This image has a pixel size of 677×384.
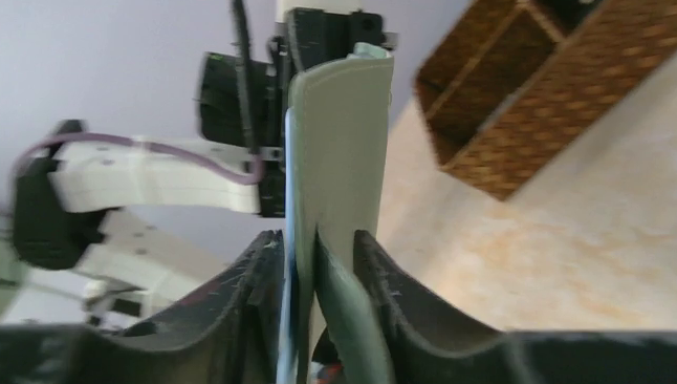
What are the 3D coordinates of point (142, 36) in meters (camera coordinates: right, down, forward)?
(-0.300, -0.237, 0.673)

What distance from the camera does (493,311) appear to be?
1.348ft

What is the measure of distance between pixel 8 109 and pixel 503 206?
74.8 centimetres

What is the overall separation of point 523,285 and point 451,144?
16.4 centimetres

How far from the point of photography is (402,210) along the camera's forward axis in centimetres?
62.1

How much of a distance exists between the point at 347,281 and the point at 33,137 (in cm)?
80.9

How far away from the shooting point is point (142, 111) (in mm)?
730

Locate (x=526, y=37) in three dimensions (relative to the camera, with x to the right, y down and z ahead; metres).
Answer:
(0.179, -0.148, 0.430)

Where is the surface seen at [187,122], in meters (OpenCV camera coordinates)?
(-0.254, -0.117, 0.748)

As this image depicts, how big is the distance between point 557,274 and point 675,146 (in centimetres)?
12.5

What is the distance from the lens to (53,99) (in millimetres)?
701

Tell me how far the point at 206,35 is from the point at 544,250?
1.844ft

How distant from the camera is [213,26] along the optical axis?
68.0 cm

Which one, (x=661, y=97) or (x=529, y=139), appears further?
(x=529, y=139)

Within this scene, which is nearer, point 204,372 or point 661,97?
point 204,372

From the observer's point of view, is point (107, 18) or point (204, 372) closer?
point (204, 372)

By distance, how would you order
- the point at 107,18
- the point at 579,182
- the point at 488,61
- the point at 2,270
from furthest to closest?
the point at 2,270 > the point at 107,18 > the point at 488,61 > the point at 579,182

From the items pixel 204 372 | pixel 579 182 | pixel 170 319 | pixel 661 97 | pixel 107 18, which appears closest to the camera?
pixel 204 372

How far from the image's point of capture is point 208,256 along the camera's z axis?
0.525 meters

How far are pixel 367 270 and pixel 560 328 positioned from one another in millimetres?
300

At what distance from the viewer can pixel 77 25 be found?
0.653 meters

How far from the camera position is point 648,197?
1.059ft

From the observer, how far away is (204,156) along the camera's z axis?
40.2cm
